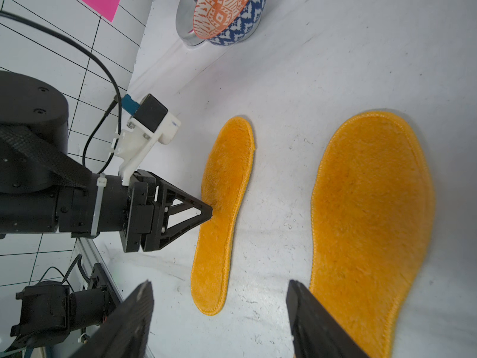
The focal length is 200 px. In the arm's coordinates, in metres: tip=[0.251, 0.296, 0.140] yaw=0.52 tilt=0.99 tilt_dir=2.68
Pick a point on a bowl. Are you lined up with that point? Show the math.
Bowl: at (233, 23)
Spot straight below the gripper: (309, 270)
Error right in the picture: about -0.037 m
Error up in the picture: about 0.260 m
Picture right, in the arm's axes = (cos(yaw), sin(yaw)) = (cos(0.52), sin(0.52)) = (0.868, 0.497)
Picture up, in the arm's axes = (-sin(yaw), cos(yaw)) = (-0.497, 0.868)
Move = error right * picture right + error up * picture up = -0.037 * (0.868, 0.497) + 0.260 * (-0.497, 0.868) = (-0.161, 0.207) m
New position = tip + move = (0.251, 0.296) + (-0.161, 0.207) = (0.090, 0.503) m
Length of the move = sqrt((-0.161)^2 + 0.207^2) = 0.262 m
Lined up (within 0.02 m)? 0.262 >= 0.02, so no
